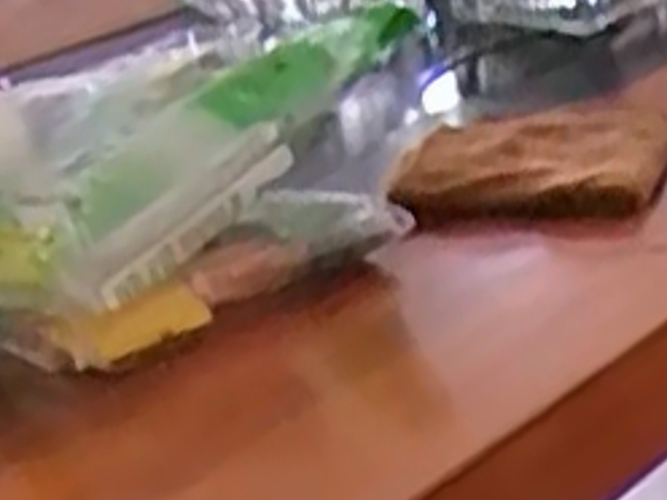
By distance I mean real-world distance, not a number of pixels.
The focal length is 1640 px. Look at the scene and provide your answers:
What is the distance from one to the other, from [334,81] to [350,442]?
19.9cm

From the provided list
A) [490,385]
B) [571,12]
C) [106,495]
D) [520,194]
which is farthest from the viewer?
[571,12]

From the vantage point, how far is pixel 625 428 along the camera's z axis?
641 mm

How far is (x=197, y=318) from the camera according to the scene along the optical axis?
2.336ft

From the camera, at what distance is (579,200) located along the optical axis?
0.79 meters

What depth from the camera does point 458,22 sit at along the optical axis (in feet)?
3.85

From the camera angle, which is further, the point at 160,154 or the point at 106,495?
the point at 160,154

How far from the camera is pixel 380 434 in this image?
649 millimetres

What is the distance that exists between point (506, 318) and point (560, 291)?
3.5 centimetres

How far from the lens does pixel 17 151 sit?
740mm

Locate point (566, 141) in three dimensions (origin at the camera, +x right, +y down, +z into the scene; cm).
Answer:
(12.0, -5.6, 83.6)

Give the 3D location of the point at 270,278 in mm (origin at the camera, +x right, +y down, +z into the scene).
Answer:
(-28, 12, 736)

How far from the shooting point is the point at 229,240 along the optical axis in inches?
28.65

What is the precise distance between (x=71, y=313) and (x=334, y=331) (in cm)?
11.7

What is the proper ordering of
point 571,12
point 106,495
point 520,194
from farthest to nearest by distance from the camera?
1. point 571,12
2. point 520,194
3. point 106,495

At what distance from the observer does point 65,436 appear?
0.64m

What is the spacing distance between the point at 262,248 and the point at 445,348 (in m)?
0.10

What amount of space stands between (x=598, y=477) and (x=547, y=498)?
3.1 centimetres

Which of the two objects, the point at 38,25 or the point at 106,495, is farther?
the point at 38,25

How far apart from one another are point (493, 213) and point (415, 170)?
0.05 metres

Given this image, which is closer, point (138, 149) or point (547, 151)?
point (138, 149)

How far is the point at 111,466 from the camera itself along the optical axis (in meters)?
0.62

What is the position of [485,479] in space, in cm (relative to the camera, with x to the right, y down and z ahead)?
(5.5, 8.3, 59.0)
